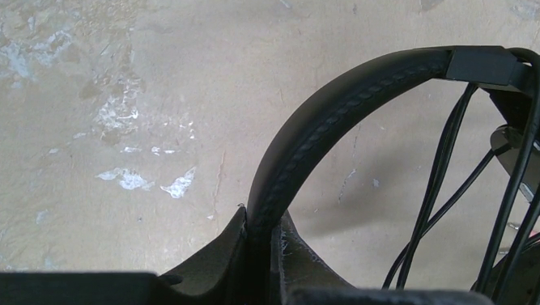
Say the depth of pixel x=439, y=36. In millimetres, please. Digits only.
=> 268
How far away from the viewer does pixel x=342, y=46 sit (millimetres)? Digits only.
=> 267
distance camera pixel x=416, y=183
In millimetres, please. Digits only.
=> 281
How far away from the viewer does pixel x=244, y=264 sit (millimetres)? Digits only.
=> 85
